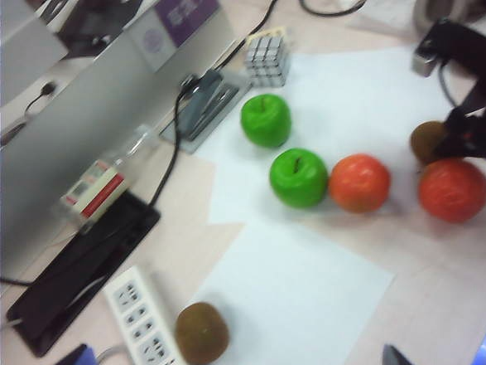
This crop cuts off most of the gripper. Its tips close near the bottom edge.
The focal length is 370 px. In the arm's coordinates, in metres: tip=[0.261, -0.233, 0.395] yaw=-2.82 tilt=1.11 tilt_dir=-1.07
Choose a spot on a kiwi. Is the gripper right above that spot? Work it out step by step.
Kiwi: pixel (201, 331)
Spot straight below the gripper: below the image
Error right in the image ≈ -0.182 m
Error up in the image ≈ 0.086 m
Image right, in the arm's axes = (cos(yaw), sin(yaw)) = (cos(-2.82), sin(-2.82)) = (-0.949, -0.316)
Image up, in the arm's axes = (-sin(yaw), cos(yaw)) = (0.316, -0.949)
Move = error right · image right + error up · image up = -0.182 · (-0.949, -0.316) + 0.086 · (0.316, -0.949) = (0.200, -0.024) m
Target = tip + move = (0.261, -0.233) + (0.200, -0.024) = (0.461, -0.257) m
Distance to move = √(0.200² + (-0.024)²) = 0.201 m
Lined up (within 0.02 m)? 0.201 ≥ 0.02, so no
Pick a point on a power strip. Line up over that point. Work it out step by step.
Power strip: pixel (138, 310)
Spot straight below the gripper: below the image
Error right in the image ≈ -0.283 m
Error up in the image ≈ 0.119 m
Image right, in the arm's axes = (cos(yaw), sin(yaw)) = (cos(-2.82), sin(-2.82)) = (-0.949, -0.316)
Image up, in the arm's axes = (-sin(yaw), cos(yaw)) = (0.316, -0.949)
Move = error right · image right + error up · image up = -0.283 · (-0.949, -0.316) + 0.119 · (0.316, -0.949) = (0.306, -0.024) m
Target = tip + move = (0.261, -0.233) + (0.306, -0.024) = (0.567, -0.257) m
Distance to move = √(0.306² + (-0.024)²) = 0.307 m
Lined up already (within 0.02 m)? 0.307 ≥ 0.02, so no
